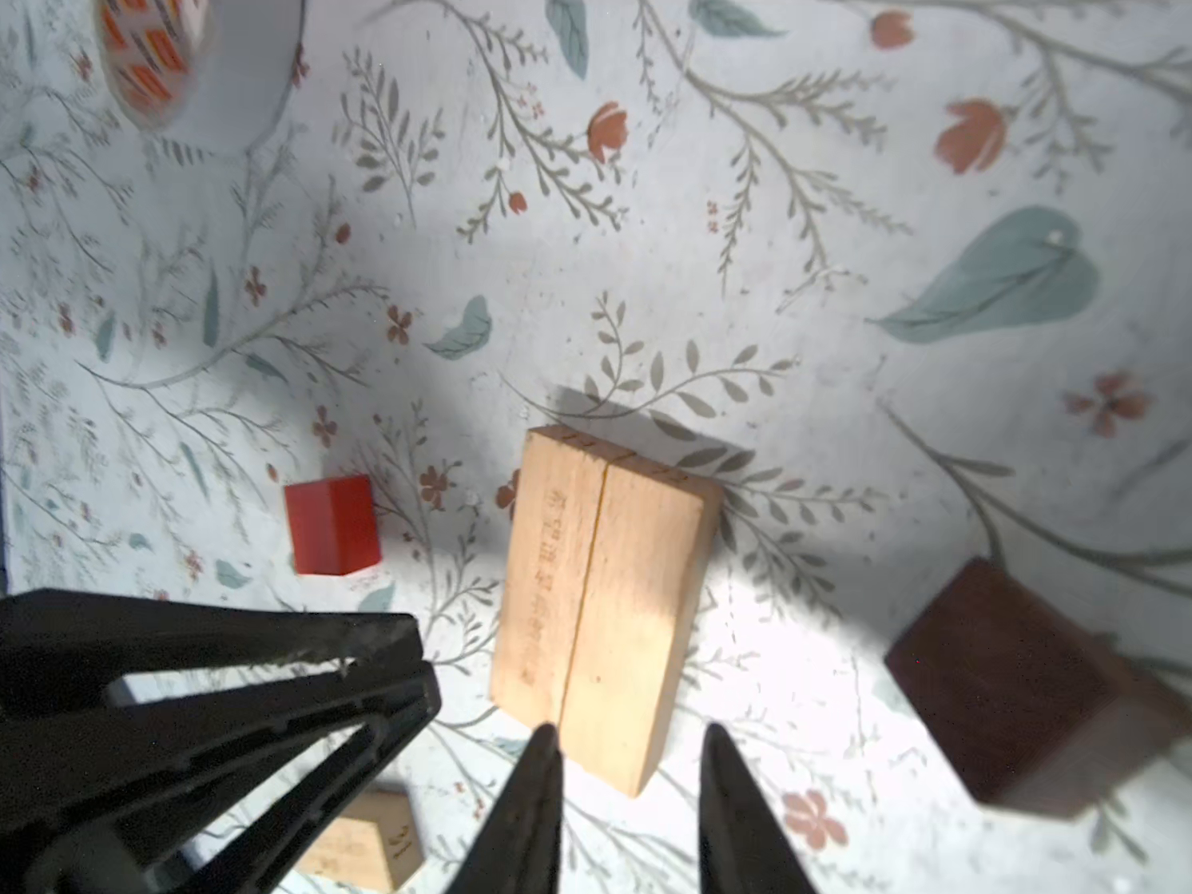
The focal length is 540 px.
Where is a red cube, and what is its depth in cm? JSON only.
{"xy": [331, 523], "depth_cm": 17.8}
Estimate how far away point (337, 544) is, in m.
0.178
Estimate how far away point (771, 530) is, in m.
0.122
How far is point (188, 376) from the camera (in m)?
0.243
